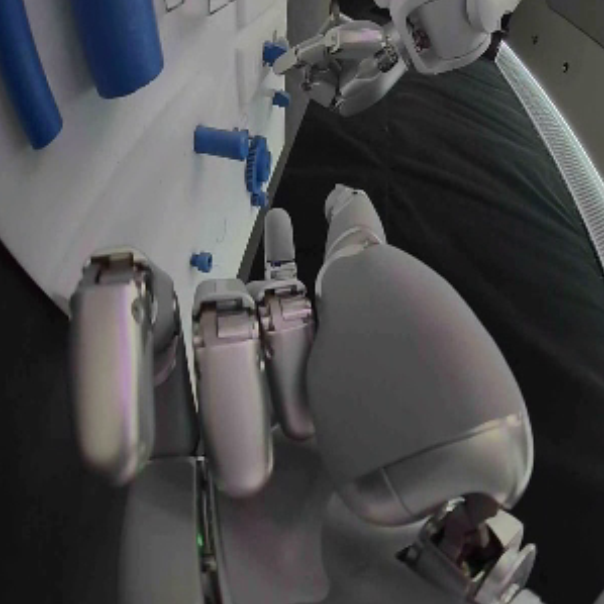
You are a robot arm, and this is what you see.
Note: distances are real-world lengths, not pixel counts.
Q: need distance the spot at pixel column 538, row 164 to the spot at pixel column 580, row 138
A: 0.394 m
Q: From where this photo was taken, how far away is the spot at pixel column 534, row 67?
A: 1.389 m
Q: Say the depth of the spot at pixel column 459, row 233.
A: 0.900 m
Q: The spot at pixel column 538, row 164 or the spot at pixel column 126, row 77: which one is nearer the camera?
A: the spot at pixel column 126, row 77
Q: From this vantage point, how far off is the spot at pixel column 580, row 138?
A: 1.000 m
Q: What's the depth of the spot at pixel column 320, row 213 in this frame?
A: 0.879 m
